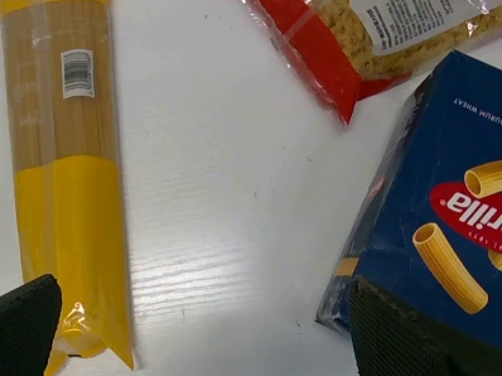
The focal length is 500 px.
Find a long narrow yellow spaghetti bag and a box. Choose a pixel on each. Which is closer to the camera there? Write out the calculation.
Long narrow yellow spaghetti bag: at (57, 35), depth ≈ 36.8 cm
Box: at (488, 221), depth ≈ 30.5 cm
Compare the depths: 30.5 < 36.8
Closer to the camera: box
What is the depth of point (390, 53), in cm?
35.7
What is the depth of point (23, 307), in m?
0.121
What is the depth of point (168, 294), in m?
0.365
